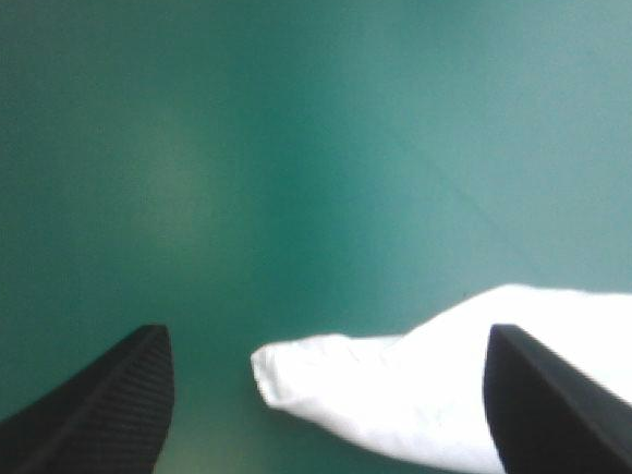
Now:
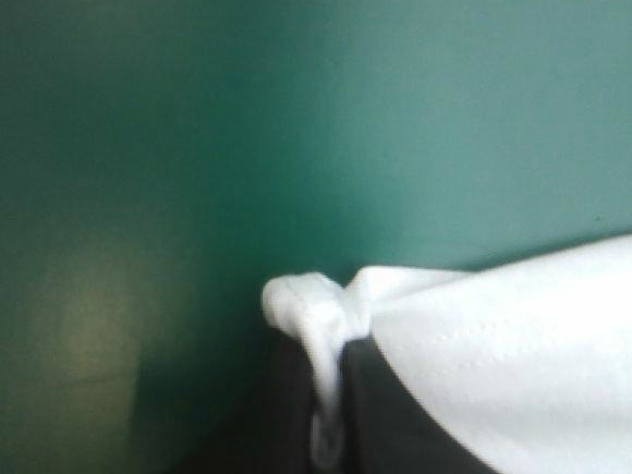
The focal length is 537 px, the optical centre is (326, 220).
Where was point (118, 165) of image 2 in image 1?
[231, 306]
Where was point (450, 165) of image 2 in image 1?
[383, 280]
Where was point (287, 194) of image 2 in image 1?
[309, 306]
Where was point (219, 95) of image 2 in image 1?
[273, 267]
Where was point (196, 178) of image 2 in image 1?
[267, 306]
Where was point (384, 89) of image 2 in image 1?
[347, 251]
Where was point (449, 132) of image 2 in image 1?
[380, 265]
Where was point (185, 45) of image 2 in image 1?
[256, 248]
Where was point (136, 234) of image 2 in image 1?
[242, 337]
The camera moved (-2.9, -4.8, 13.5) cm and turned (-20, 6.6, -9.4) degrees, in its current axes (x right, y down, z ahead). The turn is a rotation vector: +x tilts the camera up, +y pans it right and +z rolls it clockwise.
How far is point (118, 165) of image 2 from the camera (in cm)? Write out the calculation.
In image 1: (231, 306)
Lens distortion: small
Without the rotation = (231, 306) rotated by (20, -6.6, 9.4) degrees = (166, 94)
Shift in y = 94 − 165 = -71 px
Pixels from centre = 94 − 220 = -126 px
Depth = (focal length × move down − pixels from centre × move ahead) ÷ shift = (537 × (-4.8) − (-126) × 13.5) ÷ (-71) = (-2577.6 − (-1701)) ÷ (-71) = -876.6 ÷ (-71) = 12.3 cm
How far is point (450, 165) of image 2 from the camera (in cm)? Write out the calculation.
In image 1: (383, 280)
Lens distortion: small
Without the rotation = (383, 280) rotated by (20, -6.6, 9.4) degrees = (326, 94)
Shift in x = 326 − 450 = -124 px
Pixels from centre = 326 − 326 = 0 px
Depth = (focal length × move right − pixels from centre × move ahead) ÷ shift = (537 × (-2.9) − 0 × 13.5) ÷ (-124) = (-1557.3 − 0) ÷ (-124) = -1557.3 ÷ (-124) = 12.6 cm
